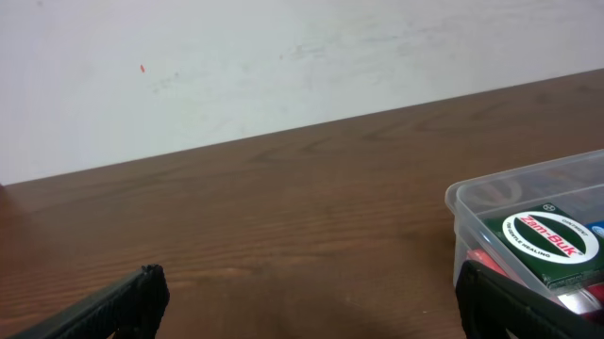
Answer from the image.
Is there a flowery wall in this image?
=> No.
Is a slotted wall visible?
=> No.
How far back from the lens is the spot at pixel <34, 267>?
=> 0.387 m.
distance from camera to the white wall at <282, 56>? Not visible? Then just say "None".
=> 0.538 m.
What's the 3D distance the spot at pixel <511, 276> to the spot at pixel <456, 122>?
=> 0.419 m.
